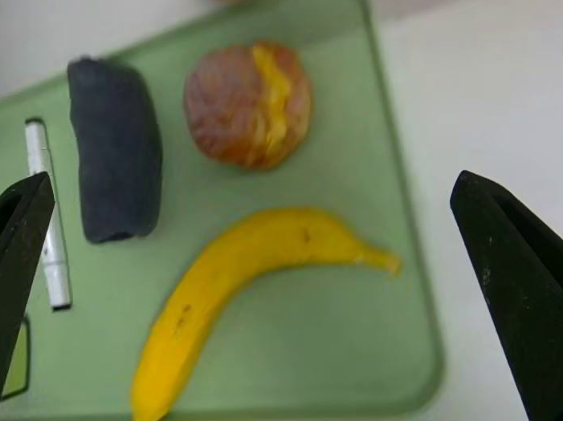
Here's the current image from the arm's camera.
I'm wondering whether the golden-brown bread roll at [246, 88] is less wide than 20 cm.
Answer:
yes
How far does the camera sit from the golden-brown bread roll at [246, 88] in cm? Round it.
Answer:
about 29 cm
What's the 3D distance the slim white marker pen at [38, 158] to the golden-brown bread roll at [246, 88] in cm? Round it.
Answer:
about 19 cm
